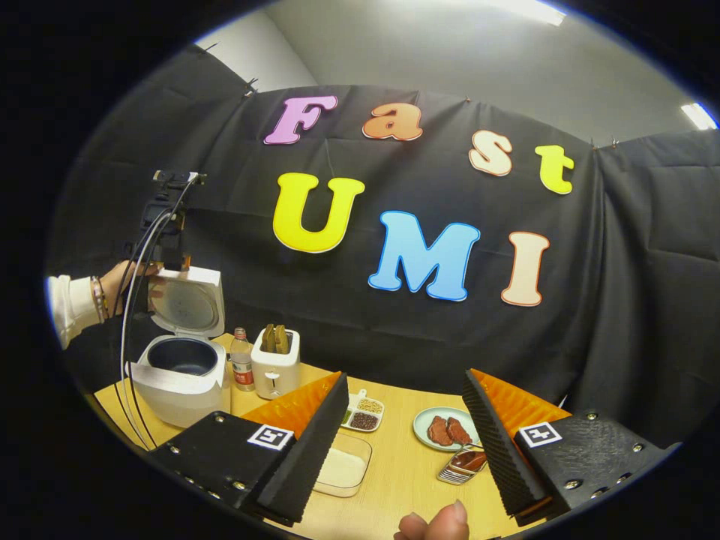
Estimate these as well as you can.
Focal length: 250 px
**Question:** Pixel [317, 343] further away than pixel [275, 368]?
**Answer:** yes

**Question:** What is the distance between pixel [500, 106] and pixel [300, 191], measured point to point? Answer in centimeters.
**Answer:** 97.9 cm

**Question:** What distance separates pixel [519, 310] from pixel [275, 368]? Answer in centimeters.
**Answer:** 80.4 cm

**Question:** How long would a straight line from pixel [317, 343] to pixel [467, 127] be? Answer in centimeters.
**Answer:** 112.1 cm

**Question:** Pixel [467, 127] is less than 200 cm from camera, true?
**Answer:** yes

**Question:** What depth would a depth sensor at the camera report for pixel [556, 283]? Answer in centimeters.
**Answer:** 67.0 cm

